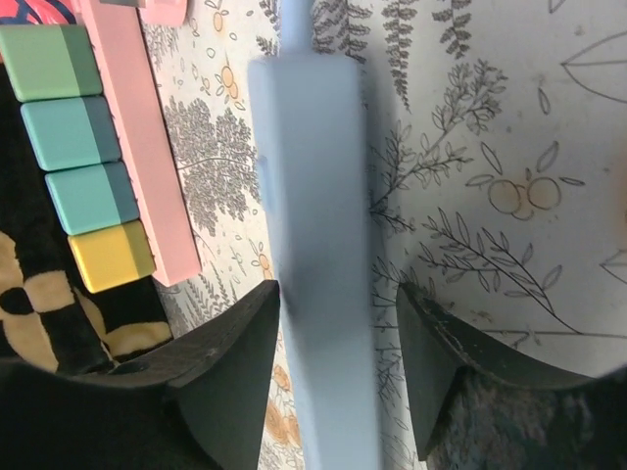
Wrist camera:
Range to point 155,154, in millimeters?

roughly 288 millimeters

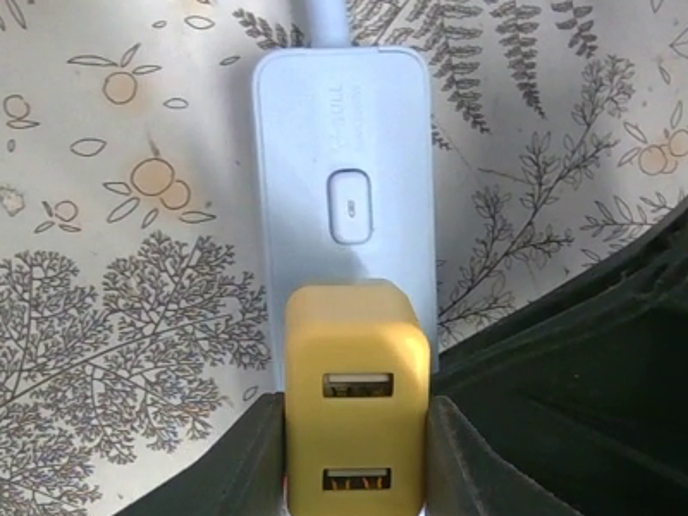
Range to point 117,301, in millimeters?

roughly 207 millimeters

